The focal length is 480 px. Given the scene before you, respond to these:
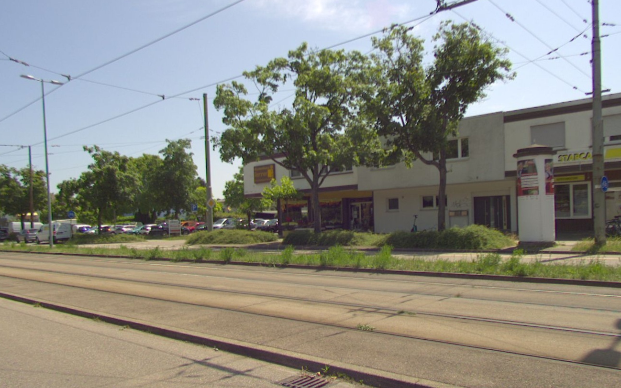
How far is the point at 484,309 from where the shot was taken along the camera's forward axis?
7.30 metres

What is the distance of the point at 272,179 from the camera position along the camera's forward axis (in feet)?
128

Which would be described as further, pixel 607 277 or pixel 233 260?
pixel 233 260

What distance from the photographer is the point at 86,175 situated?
159ft

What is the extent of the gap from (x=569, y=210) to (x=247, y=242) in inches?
814

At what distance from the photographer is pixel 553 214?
19.8 metres

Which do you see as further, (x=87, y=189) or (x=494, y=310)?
(x=87, y=189)

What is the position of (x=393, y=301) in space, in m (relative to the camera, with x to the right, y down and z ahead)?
(1.47, 1.84, 8.32)

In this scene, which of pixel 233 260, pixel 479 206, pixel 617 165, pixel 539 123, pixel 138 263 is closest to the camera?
pixel 233 260

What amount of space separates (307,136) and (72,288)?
769 inches

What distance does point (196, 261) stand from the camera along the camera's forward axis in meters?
17.2

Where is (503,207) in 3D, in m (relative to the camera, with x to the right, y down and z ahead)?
(11.81, 0.84, 29.50)

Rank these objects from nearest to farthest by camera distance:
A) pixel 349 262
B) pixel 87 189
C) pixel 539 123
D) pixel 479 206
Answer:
pixel 349 262 → pixel 539 123 → pixel 479 206 → pixel 87 189

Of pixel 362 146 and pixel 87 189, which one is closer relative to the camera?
pixel 362 146

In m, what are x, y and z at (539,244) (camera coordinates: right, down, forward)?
(9.37, 2.04, 19.59)

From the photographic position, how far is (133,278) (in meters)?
13.3

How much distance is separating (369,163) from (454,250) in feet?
36.4

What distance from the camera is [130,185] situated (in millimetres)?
44537

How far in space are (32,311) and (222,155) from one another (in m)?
18.1

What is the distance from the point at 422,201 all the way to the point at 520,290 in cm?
2415

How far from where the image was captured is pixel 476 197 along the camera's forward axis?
30.6 metres

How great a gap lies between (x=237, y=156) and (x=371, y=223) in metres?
12.5

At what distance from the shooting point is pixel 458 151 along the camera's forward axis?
29.3 metres
